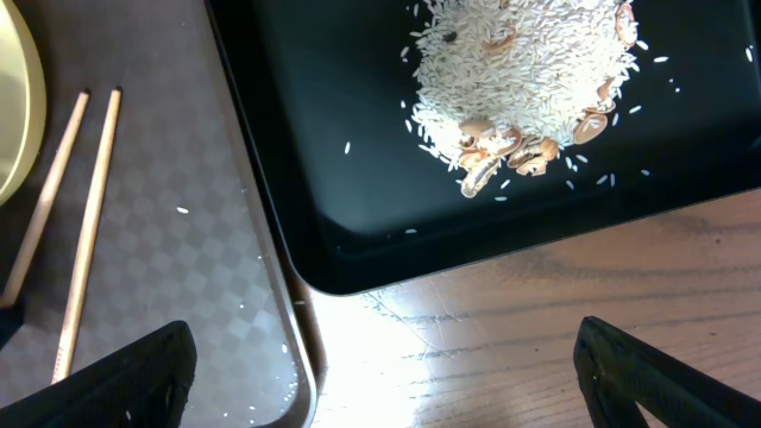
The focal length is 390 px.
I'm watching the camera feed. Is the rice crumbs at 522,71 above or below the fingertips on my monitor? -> In the image, the rice crumbs at 522,71 is above the fingertips.
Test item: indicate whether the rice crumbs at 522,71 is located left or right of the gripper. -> Right, judging by the image.
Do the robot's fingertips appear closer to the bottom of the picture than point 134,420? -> Nope.
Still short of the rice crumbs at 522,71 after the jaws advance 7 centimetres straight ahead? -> yep
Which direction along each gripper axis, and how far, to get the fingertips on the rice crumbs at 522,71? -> It's 7.8 centimetres to the right, 5.4 centimetres up and 14.9 centimetres forward in the gripper's frame.
